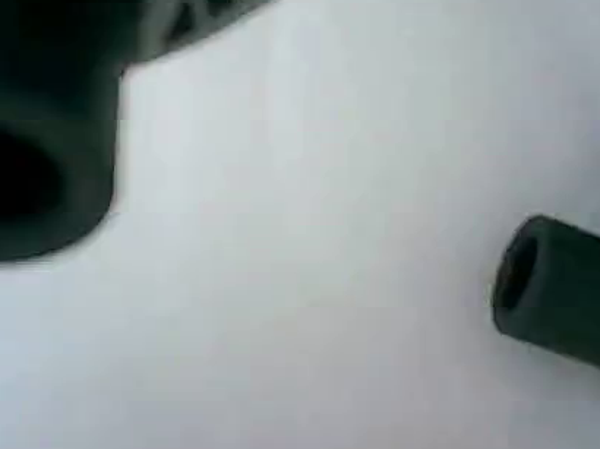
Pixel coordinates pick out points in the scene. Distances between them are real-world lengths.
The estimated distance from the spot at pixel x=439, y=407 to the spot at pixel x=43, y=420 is 5 inches.
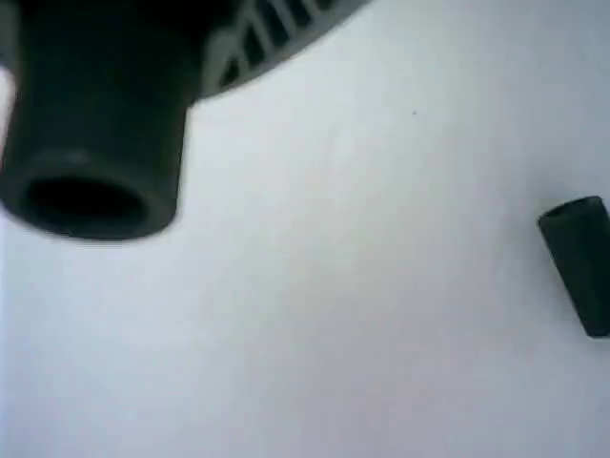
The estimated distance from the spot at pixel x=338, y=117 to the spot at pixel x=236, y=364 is 6 inches.
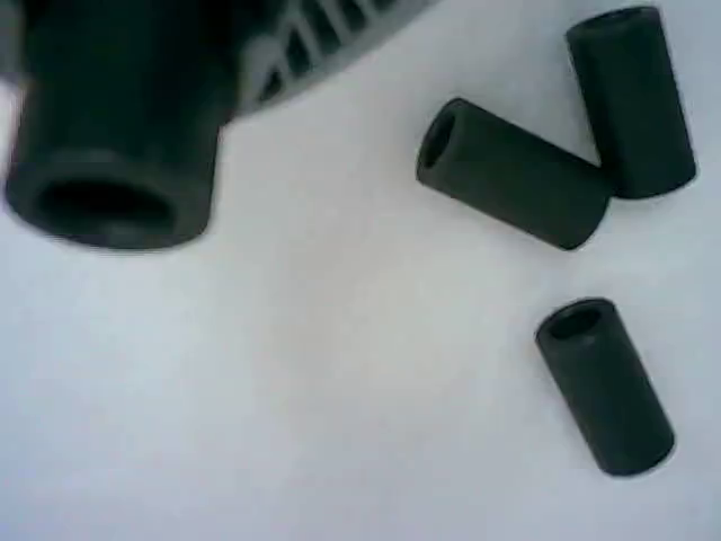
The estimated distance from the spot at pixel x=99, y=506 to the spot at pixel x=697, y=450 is 10 inches.
